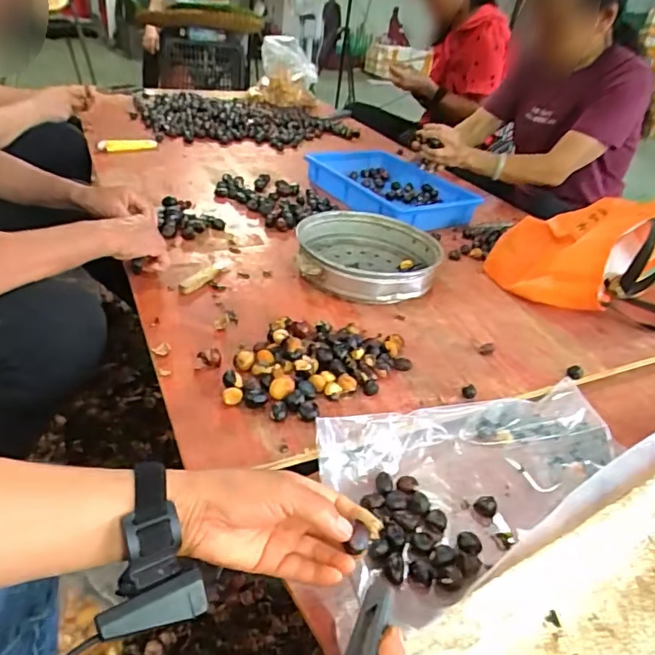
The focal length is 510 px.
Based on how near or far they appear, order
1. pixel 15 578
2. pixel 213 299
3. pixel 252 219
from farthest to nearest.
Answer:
pixel 252 219, pixel 213 299, pixel 15 578

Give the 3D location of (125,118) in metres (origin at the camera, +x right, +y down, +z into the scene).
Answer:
(-0.604, -0.626, 1.538)

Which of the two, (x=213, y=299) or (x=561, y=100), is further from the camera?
(x=561, y=100)

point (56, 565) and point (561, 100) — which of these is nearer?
point (56, 565)

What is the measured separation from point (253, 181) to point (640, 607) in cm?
109.4

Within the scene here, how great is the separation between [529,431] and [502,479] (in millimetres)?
79

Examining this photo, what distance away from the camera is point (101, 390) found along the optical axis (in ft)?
3.410

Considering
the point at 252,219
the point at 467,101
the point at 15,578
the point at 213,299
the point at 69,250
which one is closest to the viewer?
the point at 15,578

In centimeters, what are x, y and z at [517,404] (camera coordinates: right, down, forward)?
(24.2, 9.8, 65.3)

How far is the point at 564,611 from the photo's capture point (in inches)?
17.10

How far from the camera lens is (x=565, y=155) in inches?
49.61

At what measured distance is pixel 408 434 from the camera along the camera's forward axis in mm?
592

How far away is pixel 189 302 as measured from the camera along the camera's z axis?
2.475 feet

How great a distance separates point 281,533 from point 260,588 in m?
0.481

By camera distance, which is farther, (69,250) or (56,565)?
(69,250)

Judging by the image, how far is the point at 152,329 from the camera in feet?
2.193

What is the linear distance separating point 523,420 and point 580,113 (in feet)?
3.240

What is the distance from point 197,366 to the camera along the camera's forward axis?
621 millimetres

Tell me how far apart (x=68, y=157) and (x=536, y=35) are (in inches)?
47.48

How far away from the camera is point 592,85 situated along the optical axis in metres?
1.246

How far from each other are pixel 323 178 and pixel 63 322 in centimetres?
77.4

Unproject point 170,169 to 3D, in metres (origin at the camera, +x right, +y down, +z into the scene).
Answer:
(-0.376, -0.380, 1.236)

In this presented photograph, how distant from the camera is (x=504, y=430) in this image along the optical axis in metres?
0.624
